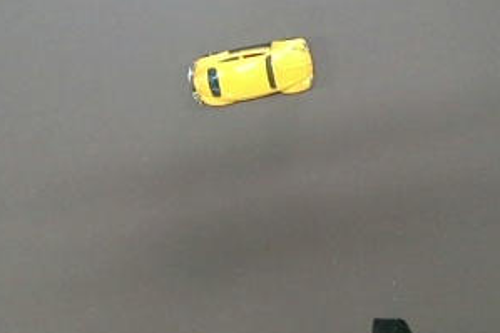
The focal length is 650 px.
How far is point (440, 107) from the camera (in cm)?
58.6
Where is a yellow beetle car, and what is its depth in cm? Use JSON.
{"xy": [250, 72], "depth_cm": 55.3}
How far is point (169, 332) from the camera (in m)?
0.626
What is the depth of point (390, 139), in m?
0.592
